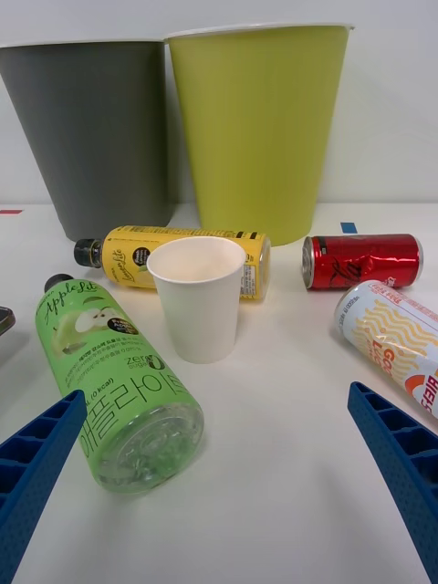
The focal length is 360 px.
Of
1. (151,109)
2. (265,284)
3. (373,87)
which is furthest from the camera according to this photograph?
(373,87)

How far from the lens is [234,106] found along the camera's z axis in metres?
0.361

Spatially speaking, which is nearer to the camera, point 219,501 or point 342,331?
point 219,501

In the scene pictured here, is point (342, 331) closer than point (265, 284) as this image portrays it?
Yes

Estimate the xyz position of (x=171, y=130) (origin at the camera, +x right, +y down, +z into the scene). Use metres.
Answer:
(-0.068, -0.238, 0.520)

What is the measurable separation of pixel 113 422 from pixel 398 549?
15.0 centimetres

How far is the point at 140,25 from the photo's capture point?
0.483 metres

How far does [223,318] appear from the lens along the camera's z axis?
26.0 cm

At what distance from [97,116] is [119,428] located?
35.0 centimetres

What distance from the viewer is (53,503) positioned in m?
0.197

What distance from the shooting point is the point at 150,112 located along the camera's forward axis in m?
0.422

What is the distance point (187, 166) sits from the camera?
21.96 inches

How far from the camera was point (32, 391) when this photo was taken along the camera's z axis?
26.8 centimetres

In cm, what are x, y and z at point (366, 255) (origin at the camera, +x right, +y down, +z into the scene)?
(13.9, -3.5, 33.4)

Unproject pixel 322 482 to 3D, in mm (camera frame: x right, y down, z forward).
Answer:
(59, 107, 200)

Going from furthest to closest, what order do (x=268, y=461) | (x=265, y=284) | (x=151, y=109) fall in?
1. (x=151, y=109)
2. (x=265, y=284)
3. (x=268, y=461)

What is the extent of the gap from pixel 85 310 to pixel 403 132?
1.683ft

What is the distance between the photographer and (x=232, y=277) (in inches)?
9.52

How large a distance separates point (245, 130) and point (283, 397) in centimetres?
27.4

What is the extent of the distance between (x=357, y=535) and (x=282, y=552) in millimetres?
39

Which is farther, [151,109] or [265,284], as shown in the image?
[151,109]

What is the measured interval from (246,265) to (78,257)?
0.191 metres

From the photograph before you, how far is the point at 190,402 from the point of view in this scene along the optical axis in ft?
0.622
